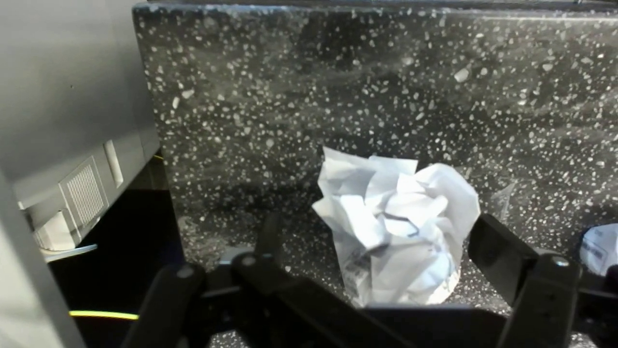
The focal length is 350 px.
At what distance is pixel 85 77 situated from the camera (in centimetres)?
61.5

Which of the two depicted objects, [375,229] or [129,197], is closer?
[375,229]

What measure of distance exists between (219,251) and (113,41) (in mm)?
702

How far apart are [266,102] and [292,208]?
54 millimetres

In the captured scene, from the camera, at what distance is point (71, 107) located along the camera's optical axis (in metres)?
0.576

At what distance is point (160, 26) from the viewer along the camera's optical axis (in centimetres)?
12.8

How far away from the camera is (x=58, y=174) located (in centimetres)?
54.5

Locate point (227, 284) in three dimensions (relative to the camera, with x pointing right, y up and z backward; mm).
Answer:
(-24, -32, -105)

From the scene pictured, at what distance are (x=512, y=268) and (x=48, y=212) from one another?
61.2 cm

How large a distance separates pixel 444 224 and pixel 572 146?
7.6 cm

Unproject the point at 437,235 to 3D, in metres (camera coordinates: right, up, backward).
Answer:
(0.047, -0.022, -0.131)

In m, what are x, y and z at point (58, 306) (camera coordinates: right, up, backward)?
(-0.088, -0.046, -0.124)

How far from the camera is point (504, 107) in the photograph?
0.485ft

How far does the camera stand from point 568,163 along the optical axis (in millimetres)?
161

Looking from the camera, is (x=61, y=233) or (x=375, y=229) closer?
(x=375, y=229)

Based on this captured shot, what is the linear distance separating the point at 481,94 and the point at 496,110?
0.011 metres

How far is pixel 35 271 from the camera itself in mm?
113

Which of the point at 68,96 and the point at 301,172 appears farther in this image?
the point at 68,96

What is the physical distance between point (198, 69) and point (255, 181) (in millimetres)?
54

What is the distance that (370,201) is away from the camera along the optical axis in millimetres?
137

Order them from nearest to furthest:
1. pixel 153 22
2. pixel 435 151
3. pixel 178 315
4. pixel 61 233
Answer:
1. pixel 178 315
2. pixel 153 22
3. pixel 435 151
4. pixel 61 233

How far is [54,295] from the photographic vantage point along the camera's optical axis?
0.401 feet

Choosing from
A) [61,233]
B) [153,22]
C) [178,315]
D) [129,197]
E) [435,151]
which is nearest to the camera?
[178,315]
